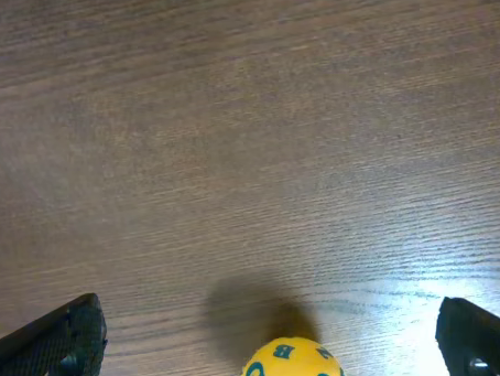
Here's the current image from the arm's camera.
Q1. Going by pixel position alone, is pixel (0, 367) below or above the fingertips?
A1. Below

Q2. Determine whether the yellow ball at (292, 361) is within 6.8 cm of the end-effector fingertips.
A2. No

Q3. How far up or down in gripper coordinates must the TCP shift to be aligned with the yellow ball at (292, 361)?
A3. Down 9.7 cm

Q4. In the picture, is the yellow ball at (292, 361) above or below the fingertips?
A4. Below

